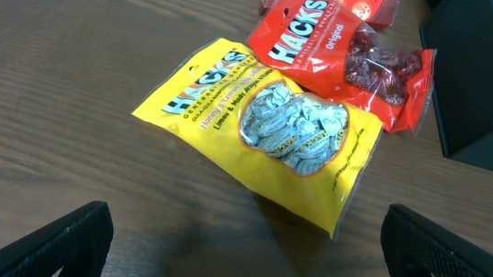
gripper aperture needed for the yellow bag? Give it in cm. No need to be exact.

8 centimeters.

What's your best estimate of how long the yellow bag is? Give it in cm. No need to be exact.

16 centimeters.

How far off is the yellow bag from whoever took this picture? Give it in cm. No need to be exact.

19 centimeters.

